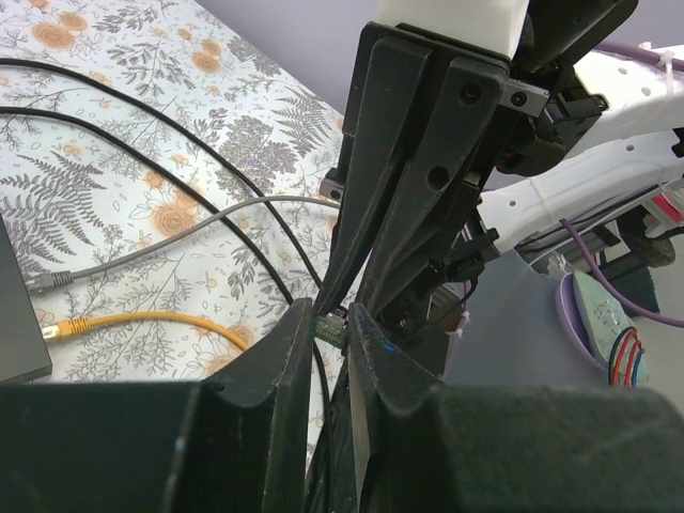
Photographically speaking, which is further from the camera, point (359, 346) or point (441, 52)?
point (441, 52)

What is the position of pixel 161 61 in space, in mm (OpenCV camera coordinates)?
(-225, -261, 544)

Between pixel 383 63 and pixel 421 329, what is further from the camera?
pixel 421 329

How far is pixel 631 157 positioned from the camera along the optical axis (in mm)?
404

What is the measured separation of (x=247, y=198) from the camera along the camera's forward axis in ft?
1.678

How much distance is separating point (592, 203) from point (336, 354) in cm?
31.8

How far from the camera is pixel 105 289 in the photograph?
372 mm

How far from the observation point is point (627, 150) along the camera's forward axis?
408 millimetres

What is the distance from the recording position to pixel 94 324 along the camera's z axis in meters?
0.344

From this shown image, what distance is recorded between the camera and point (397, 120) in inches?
6.47

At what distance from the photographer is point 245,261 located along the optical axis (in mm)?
466

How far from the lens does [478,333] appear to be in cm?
62.2

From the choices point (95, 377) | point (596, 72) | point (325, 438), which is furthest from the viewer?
point (325, 438)

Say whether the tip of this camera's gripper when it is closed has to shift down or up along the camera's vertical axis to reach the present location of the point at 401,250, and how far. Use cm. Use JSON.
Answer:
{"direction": "up", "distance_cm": 2.2}

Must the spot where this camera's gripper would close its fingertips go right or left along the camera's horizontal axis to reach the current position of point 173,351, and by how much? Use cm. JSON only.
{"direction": "left", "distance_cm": 14.4}

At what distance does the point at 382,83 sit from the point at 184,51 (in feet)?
1.711

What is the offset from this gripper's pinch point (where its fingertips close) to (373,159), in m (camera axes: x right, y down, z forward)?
(0.017, -0.059, 0.021)

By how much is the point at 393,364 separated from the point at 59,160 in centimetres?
44.1

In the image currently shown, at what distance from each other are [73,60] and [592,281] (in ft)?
2.967

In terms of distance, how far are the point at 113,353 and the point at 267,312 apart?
153 mm

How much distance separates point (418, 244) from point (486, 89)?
6.8 centimetres

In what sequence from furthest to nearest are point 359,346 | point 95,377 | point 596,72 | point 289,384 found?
point 95,377, point 596,72, point 359,346, point 289,384

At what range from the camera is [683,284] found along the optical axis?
203.2 cm

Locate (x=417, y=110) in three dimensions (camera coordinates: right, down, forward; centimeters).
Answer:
(3.3, -5.9, 16.5)

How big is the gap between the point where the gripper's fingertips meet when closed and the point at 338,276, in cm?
2.4

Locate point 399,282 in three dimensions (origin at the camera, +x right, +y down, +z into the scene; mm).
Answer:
(32, 11, 205)
